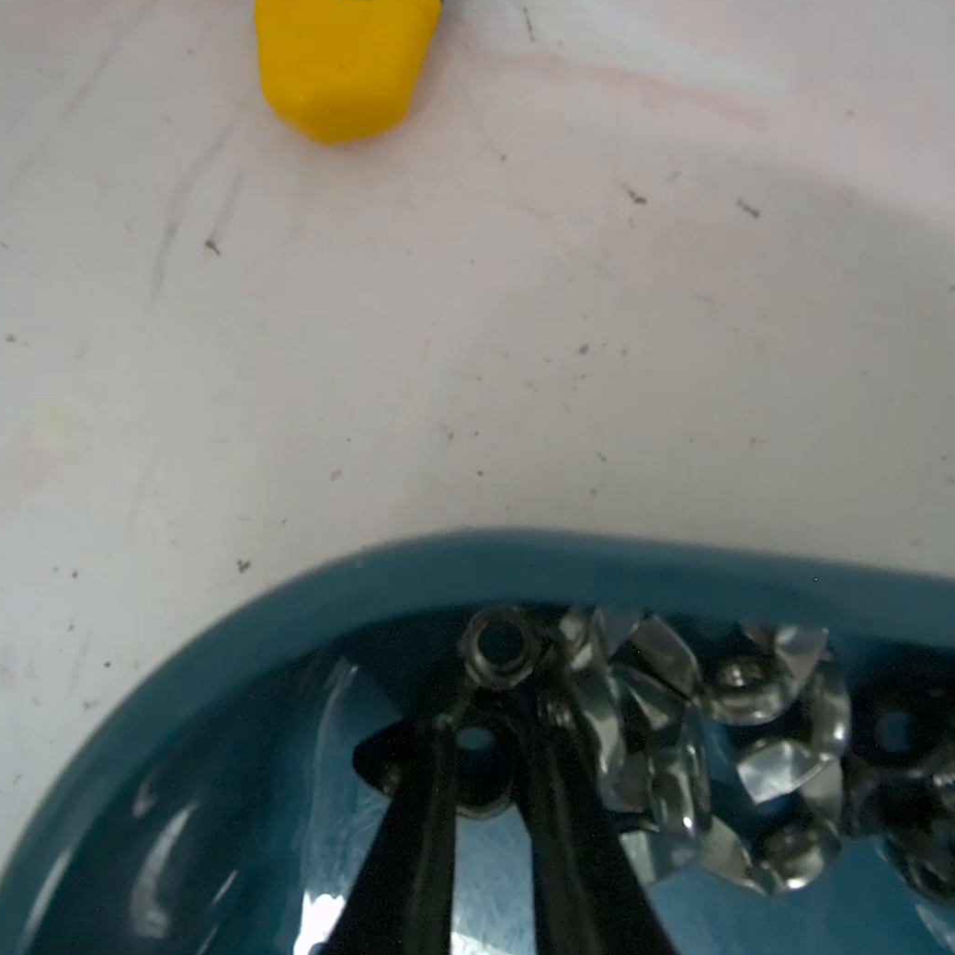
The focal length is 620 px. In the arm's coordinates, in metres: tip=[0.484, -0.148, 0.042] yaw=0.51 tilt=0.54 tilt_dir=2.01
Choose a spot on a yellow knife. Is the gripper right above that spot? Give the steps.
Yellow knife: pixel (346, 20)
Where the gripper would land: (493, 735)
Gap right in the picture ≈ -0.024 m
Gap up in the picture ≈ 0.113 m
Picture right, in the arm's axes = (cos(yaw), sin(yaw)) = (cos(0.51), sin(0.51)) = (0.873, 0.488)
Picture up, in the arm's axes = (-sin(yaw), cos(yaw)) = (-0.488, 0.873)
Move = gap right × picture right + gap up × picture up = -0.024 × (0.873, 0.488) + 0.113 × (-0.488, 0.873) = (-0.076, 0.087) m
Target = tip + move = (0.484, -0.148) + (-0.076, 0.087) = (0.408, -0.061) m
Distance to move = √((-0.076)² + 0.087²) = 0.116 m
Lined up (within 0.02 m)? 0.116 ≥ 0.02, so no
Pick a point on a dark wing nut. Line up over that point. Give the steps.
Dark wing nut: pixel (476, 761)
Where the gripper would land: (493, 735)
Gap right in the picture ≈ -0.002 m
Gap up in the picture ≈ -0.004 m
Picture right, in the arm's axes = (cos(yaw), sin(yaw)) = (cos(0.51), sin(0.51)) = (0.873, 0.488)
Picture up, in the arm's axes = (-sin(yaw), cos(yaw)) = (-0.488, 0.873)
Move = gap right × picture right + gap up × picture up = -0.002 × (0.873, 0.488) + (-0.004) × (-0.488, 0.873) = (0.000, -0.004) m
Target = tip + move = (0.484, -0.148) + (0.000, -0.004) = (0.484, -0.152) m
Distance to move = √(0.000² + (-0.004)²) = 0.004 m
Lined up already (within 0.02 m)? 0.004 < 0.02, so yes
